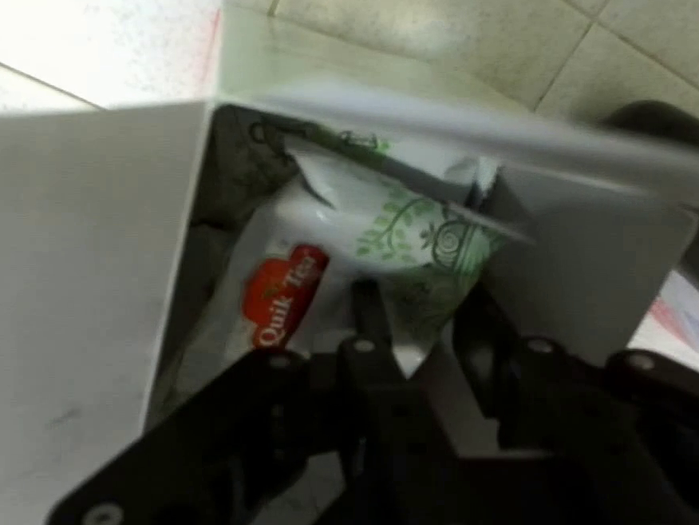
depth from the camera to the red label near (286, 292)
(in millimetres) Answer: 151
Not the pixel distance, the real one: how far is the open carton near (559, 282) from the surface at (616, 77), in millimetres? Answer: 121
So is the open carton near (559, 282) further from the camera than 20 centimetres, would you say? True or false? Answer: False
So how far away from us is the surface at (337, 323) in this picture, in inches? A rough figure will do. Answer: 6
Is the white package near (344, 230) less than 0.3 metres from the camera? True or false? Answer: True
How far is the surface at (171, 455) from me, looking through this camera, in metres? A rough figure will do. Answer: 0.09
